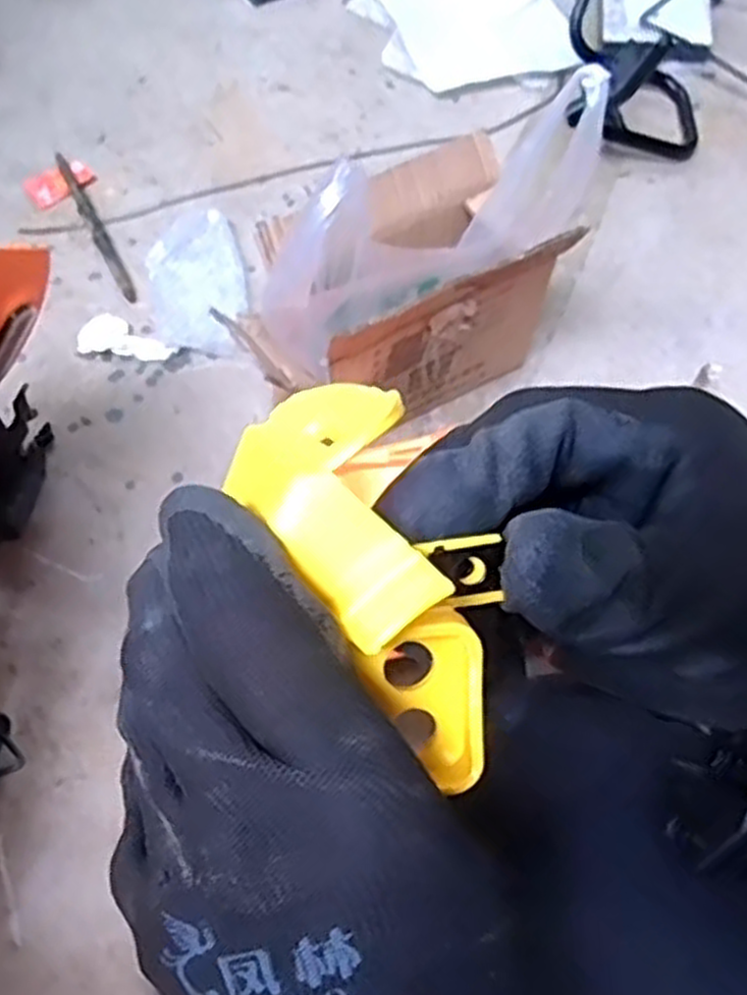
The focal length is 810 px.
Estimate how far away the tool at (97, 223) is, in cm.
107.8
